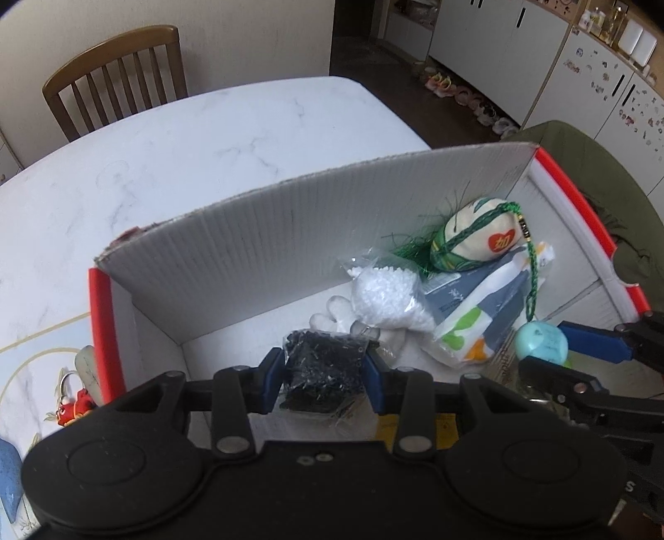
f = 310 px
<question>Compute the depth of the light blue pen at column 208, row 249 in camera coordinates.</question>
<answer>I don't see the light blue pen anywhere in the frame.</answer>
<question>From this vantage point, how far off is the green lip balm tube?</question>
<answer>No green lip balm tube in view, so I can't say.</answer>
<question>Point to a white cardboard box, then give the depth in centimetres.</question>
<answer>column 233, row 233, 13.1 cm</answer>
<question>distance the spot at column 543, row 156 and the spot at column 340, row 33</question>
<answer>approximately 290.8 cm</answer>
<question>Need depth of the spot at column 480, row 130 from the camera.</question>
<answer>approximately 161.2 cm</answer>
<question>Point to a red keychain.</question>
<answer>column 75, row 405</answer>
